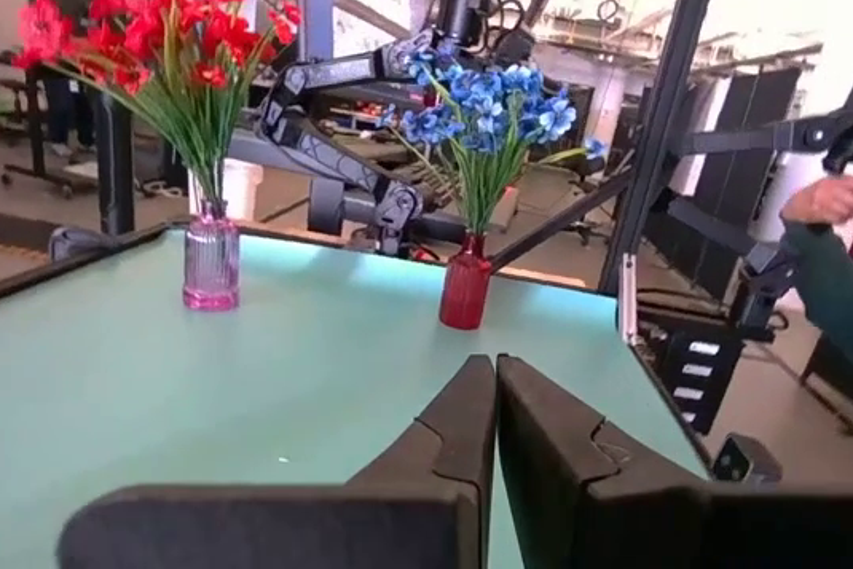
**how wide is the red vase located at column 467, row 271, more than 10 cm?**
no

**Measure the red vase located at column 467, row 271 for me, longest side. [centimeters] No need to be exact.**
13 cm

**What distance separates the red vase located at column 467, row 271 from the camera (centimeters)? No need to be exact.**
66 cm

